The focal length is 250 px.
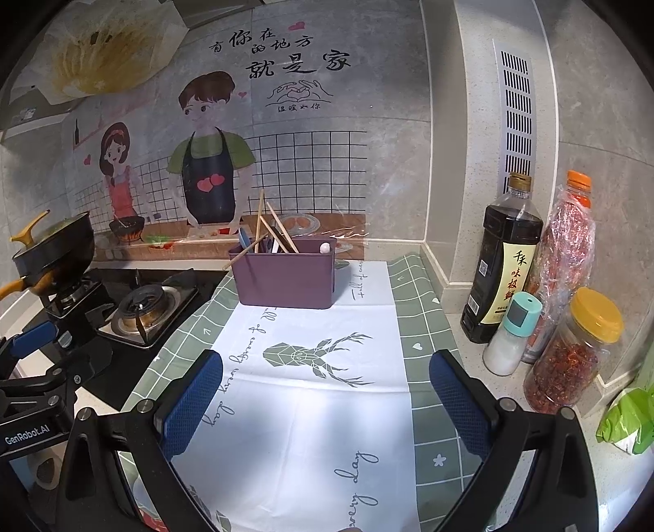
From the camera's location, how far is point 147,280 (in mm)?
563

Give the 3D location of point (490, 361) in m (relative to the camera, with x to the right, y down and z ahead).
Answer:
(0.238, 0.121, 0.295)

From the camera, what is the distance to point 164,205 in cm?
60.5

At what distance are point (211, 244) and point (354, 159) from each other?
1.425 ft

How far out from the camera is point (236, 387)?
296mm

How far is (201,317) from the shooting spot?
0.406 metres

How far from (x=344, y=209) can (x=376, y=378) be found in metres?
0.389

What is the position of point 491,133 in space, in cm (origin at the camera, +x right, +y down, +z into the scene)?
(24.9, -21.9, 27.4)

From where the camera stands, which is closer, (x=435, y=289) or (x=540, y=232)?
(x=540, y=232)

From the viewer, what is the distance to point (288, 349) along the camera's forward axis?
368 mm

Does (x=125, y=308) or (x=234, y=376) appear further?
(x=125, y=308)

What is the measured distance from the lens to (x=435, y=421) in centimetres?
23.7

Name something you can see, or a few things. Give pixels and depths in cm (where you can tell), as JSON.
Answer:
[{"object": "purple utensil box", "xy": [286, 275], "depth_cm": 42.4}, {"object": "small salt shaker", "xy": [511, 332], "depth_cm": 25.8}, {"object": "dark sauce bottle", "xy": [505, 266], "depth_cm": 27.9}, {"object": "gas hob", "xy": [143, 307], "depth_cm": 41.0}, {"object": "green-and-white cloth", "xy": [311, 409], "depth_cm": 27.1}, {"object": "lidded black pan", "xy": [55, 254]}]

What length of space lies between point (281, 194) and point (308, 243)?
0.175m

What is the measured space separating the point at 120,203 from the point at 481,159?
3.240 ft

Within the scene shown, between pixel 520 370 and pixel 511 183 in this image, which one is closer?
pixel 511 183

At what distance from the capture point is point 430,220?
52.6 centimetres

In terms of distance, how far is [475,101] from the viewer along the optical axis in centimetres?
25.6
